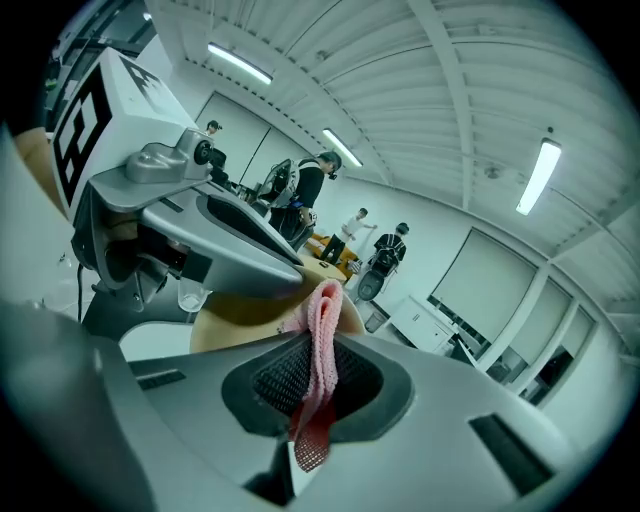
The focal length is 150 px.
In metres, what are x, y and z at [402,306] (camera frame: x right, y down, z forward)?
(1.437, 0.908, 2.411)

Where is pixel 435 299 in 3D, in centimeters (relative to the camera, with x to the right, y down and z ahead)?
(227.1, 88.2, 252.2)

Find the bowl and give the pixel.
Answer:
(236, 312)

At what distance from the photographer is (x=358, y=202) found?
423.3cm

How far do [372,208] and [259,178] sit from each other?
3.20 meters

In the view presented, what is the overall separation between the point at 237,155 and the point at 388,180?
151.91 inches

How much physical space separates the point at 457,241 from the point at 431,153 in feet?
5.80

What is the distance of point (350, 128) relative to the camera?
7.343 ft

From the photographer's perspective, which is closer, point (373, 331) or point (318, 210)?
point (373, 331)

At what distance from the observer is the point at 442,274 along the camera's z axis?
2514mm

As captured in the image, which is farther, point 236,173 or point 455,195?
point 236,173

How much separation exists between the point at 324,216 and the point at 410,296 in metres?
3.67

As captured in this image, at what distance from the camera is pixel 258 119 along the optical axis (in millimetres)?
2880

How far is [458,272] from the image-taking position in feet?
7.66

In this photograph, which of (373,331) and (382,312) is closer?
(373,331)

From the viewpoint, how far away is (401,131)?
1.78 metres

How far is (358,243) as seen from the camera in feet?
12.93

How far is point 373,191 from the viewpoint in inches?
156.26

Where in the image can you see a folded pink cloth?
(322, 345)
